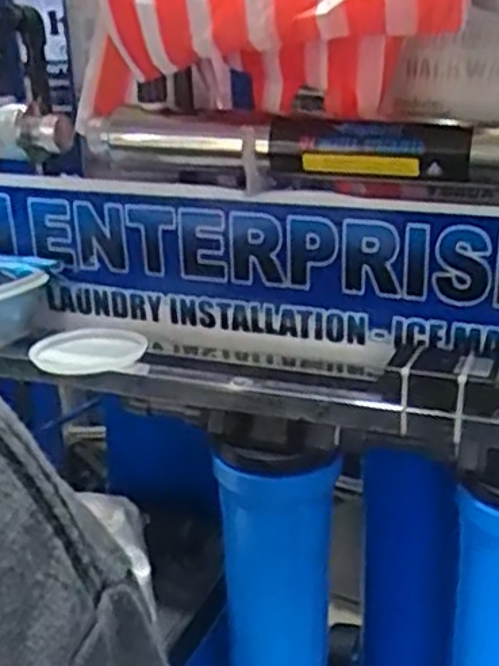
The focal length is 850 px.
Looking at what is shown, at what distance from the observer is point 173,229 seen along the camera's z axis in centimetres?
87.9

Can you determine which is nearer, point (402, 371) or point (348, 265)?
point (402, 371)

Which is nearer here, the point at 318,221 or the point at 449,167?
the point at 449,167

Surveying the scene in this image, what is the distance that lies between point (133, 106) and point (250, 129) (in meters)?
0.136

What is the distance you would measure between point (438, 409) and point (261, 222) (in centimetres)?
26.0

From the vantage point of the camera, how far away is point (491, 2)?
28.85 inches

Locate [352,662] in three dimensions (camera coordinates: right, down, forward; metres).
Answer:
(0.187, 0.598, 1.510)

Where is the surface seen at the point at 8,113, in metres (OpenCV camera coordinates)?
(-0.245, -0.225, 0.907)

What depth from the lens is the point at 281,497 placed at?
0.784 m

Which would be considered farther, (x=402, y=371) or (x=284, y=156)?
(x=284, y=156)

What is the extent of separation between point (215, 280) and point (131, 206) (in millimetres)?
113

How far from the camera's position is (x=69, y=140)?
0.926 meters

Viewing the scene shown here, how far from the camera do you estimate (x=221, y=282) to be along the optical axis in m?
0.878

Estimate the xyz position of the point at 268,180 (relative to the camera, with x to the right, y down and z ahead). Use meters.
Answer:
(0.019, -0.145, 0.818)

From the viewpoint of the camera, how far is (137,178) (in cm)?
87.8

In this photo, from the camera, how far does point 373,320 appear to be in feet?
2.726

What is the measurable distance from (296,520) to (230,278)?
251 millimetres

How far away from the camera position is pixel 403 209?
0.774m

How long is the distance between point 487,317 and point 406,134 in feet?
0.602

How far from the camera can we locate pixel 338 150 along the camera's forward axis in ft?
2.508

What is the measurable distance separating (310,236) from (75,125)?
305 millimetres
